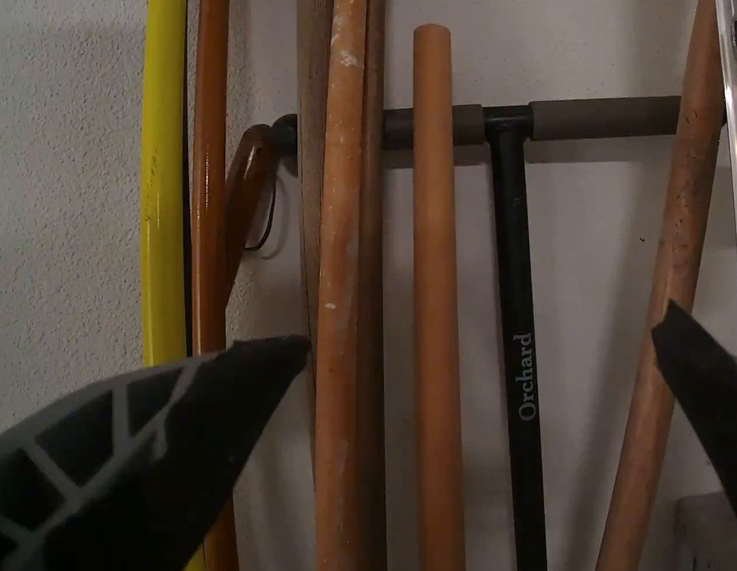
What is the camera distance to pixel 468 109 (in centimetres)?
45.3

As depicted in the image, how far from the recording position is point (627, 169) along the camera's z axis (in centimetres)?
49.3

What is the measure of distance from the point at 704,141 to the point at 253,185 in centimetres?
35.7

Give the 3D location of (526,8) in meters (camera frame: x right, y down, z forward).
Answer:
(0.137, -0.249, 0.466)

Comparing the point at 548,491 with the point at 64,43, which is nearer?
the point at 64,43

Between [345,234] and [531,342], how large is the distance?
23.1cm

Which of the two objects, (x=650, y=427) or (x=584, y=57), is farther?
(x=584, y=57)

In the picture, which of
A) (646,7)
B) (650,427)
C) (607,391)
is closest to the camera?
(650,427)

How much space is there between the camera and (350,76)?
0.379m

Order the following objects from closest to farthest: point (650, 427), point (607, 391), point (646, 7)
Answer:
point (650, 427)
point (646, 7)
point (607, 391)

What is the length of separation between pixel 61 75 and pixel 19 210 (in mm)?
125

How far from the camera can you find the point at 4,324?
535mm

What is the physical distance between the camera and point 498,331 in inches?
20.75

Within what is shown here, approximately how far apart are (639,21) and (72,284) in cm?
57.4

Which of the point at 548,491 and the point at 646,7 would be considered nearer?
the point at 646,7

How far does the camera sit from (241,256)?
19.32 inches

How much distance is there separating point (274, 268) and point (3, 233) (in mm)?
247

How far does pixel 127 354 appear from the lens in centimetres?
53.8

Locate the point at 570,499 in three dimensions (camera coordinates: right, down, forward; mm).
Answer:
(198, 221, 560)

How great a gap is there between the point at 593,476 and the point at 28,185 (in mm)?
598

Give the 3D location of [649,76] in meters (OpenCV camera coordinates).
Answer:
(0.260, -0.194, 0.474)

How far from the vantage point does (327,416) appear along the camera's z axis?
0.358m

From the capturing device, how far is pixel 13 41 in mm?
485
